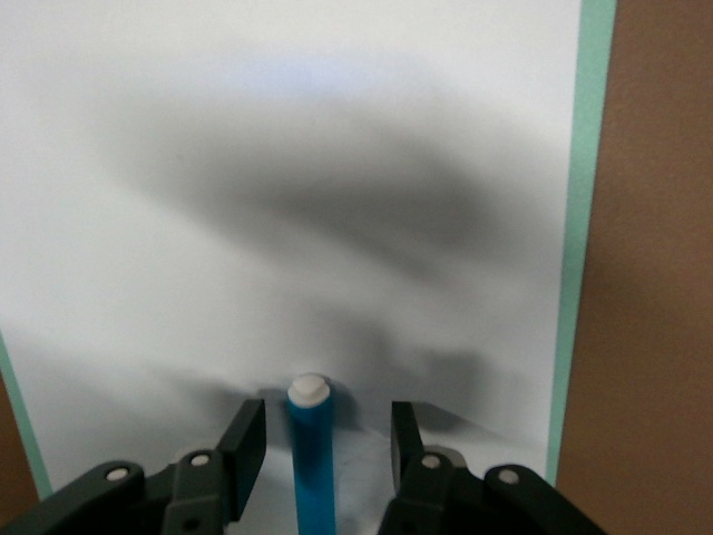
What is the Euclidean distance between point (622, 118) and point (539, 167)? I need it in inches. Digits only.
1.1
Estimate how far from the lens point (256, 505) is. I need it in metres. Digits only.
0.182
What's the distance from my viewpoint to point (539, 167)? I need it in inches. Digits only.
5.3
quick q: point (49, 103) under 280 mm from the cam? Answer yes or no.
Yes
